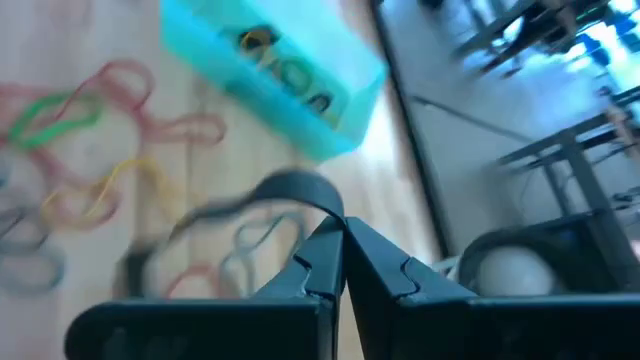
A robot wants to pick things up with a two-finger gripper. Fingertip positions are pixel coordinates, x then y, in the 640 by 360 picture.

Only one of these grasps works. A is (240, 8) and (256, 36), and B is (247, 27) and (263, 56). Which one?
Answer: B

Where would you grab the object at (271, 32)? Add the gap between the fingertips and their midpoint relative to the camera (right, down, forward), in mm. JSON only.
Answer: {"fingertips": [[249, 25], [268, 57]], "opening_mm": 50, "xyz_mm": [-78, -180, 428]}

